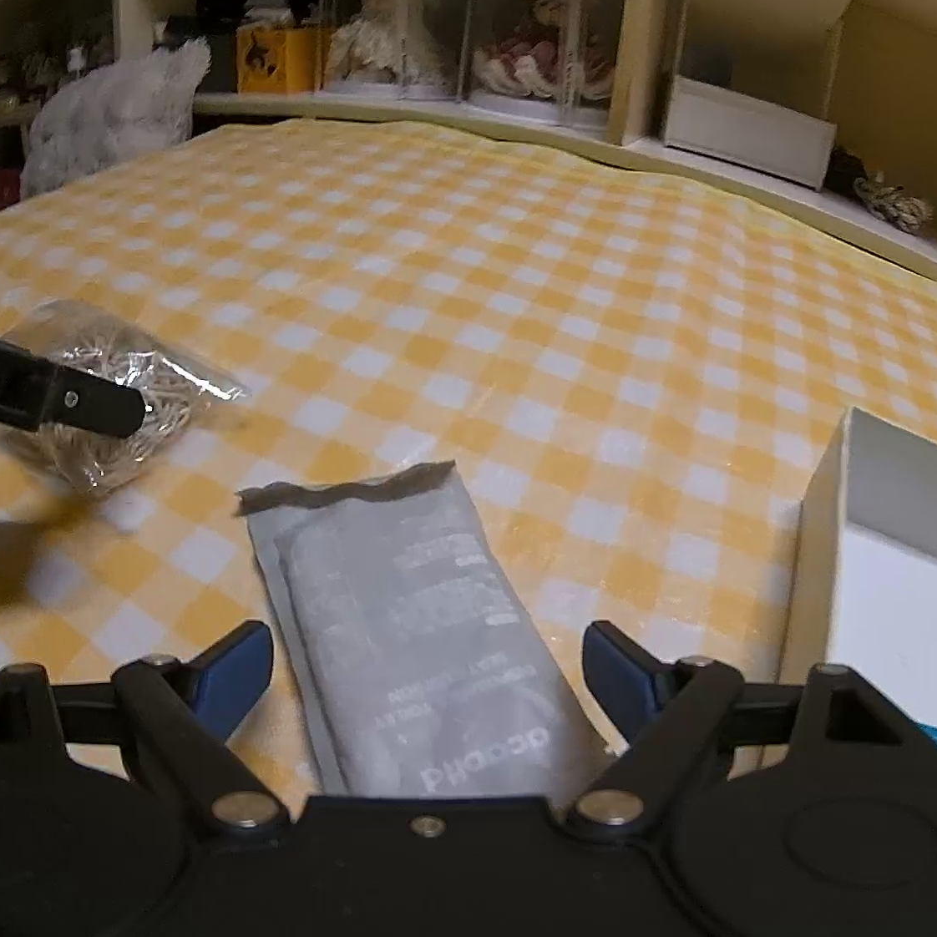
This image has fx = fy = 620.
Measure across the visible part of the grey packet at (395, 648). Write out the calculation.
Real size ≈ 6.7 cm
Endpoints: (296, 678), (525, 610)
Size in the image = √((525 - 296)² + (678 - 610)²) = 239 px
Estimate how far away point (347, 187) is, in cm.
41.7
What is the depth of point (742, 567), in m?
0.207
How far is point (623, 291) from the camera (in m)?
0.333
